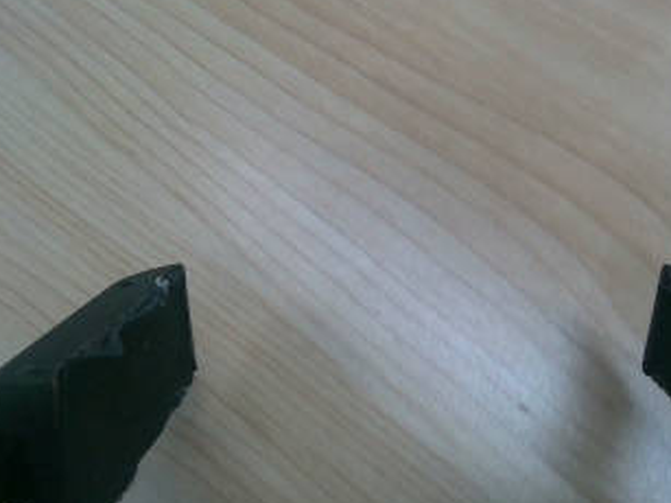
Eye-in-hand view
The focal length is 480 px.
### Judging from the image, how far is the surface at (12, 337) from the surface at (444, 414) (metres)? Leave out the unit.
0.106

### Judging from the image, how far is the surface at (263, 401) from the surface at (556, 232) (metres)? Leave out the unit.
0.083

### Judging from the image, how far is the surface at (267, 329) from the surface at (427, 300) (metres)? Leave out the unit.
0.039

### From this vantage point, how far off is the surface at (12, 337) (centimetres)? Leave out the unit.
12.3

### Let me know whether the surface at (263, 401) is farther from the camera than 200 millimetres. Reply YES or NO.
NO.

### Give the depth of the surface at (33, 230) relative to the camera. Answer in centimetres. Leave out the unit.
13.5

